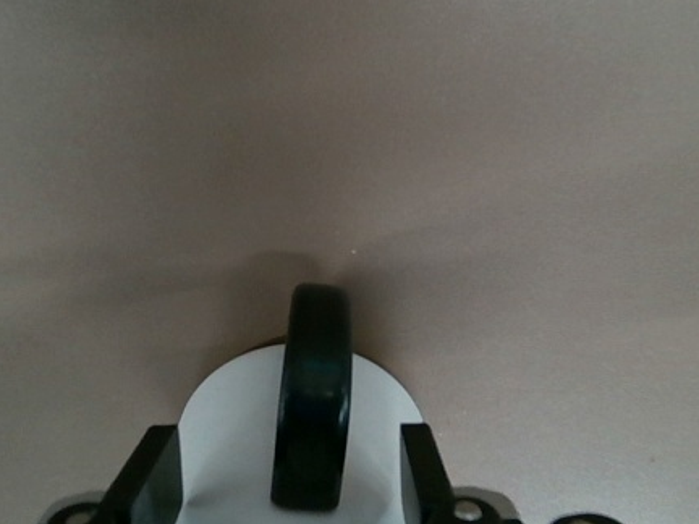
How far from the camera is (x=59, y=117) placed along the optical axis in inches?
7.15

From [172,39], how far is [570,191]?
12.7 cm

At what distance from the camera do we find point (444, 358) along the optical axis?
0.727ft

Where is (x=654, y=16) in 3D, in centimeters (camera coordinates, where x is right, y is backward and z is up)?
(8.4, -17.0, 6.8)

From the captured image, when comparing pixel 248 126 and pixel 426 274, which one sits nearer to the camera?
pixel 248 126

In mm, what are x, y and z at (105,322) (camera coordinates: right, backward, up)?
(-84, -214, -21)

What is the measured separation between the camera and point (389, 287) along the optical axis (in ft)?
0.684

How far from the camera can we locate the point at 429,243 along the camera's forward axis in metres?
0.201

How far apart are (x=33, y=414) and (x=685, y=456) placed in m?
0.245

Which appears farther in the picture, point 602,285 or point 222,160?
point 602,285

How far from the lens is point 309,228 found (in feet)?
0.652

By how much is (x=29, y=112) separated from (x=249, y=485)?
0.410 feet

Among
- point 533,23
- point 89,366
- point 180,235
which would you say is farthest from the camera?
point 89,366

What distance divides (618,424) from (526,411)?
3.5cm

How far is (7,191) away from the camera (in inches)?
7.57

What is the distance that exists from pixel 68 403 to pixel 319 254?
0.112 m

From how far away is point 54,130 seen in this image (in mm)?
183

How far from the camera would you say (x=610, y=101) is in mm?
181

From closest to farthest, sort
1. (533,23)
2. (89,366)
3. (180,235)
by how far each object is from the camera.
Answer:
1. (533,23)
2. (180,235)
3. (89,366)

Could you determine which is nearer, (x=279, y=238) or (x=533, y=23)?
(x=533, y=23)

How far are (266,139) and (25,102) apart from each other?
72 millimetres

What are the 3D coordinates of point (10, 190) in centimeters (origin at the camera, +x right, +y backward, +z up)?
(-10.7, -19.2, 2.3)

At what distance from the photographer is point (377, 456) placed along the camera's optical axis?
6.71 inches
